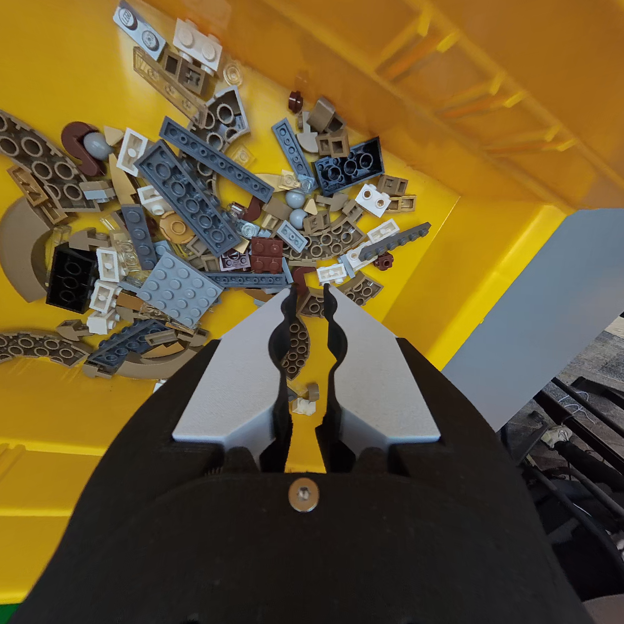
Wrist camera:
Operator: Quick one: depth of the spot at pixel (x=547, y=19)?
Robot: about 4.7 centimetres
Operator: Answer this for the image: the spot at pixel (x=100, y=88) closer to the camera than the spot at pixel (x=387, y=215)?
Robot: yes
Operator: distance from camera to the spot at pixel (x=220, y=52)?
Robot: about 9.9 centimetres
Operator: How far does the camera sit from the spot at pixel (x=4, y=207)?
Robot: about 11.7 centimetres
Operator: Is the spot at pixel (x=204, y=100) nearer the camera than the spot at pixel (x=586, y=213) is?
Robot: yes
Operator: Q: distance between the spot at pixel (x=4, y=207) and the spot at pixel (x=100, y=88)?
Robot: about 6.9 centimetres
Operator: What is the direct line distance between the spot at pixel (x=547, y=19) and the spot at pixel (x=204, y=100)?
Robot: about 11.6 centimetres
